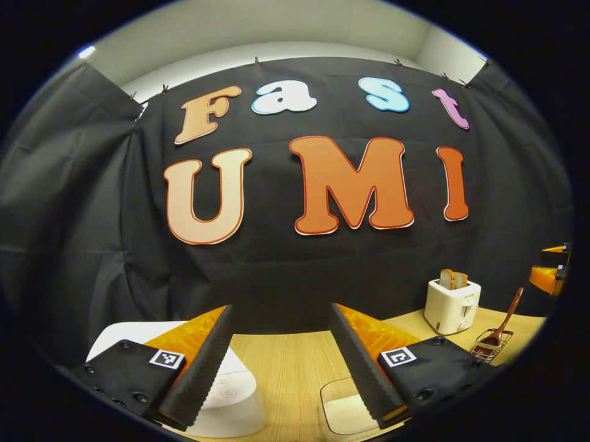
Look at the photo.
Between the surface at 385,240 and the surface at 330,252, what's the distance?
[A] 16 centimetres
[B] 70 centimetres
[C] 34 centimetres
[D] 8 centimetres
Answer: A
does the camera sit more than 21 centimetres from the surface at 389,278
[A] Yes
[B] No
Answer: A
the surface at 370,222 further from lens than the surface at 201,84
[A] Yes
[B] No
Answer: B
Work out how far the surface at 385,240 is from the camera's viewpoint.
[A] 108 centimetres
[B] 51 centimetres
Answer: B
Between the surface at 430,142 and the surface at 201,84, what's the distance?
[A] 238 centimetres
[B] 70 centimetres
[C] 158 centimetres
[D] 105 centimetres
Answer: D
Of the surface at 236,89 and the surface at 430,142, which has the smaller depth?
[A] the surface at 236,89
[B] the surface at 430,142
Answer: B
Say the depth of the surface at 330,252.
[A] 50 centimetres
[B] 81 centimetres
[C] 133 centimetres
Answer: A
